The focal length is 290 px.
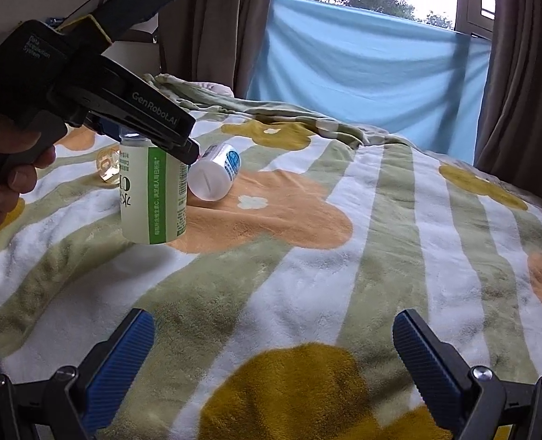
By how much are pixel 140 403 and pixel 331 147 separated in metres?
0.643

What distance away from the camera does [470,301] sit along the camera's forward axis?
22.5cm

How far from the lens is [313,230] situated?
321mm

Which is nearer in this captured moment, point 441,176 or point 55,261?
point 55,261

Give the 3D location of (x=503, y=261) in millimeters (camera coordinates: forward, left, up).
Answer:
(299, -328, -54)

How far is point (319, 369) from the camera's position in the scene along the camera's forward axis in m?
0.159

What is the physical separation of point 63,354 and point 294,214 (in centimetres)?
28.7

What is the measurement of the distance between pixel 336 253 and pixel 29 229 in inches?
13.63

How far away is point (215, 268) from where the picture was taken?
0.236 m

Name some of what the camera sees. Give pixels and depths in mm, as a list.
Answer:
- white bottle (215,174): 361 mm
- blanket (364,263): 270 mm
- cup (153,198): 216 mm
- orange jar (108,164): 386 mm

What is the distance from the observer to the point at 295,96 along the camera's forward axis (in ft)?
4.113

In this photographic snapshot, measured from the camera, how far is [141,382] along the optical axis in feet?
0.470

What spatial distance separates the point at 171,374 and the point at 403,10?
57.75 inches

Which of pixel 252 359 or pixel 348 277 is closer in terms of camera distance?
pixel 252 359

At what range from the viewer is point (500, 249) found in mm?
338

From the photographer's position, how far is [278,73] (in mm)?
1240

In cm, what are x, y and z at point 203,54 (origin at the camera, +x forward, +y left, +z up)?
(109.9, 30.0, 74.3)

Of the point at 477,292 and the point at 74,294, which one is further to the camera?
the point at 477,292
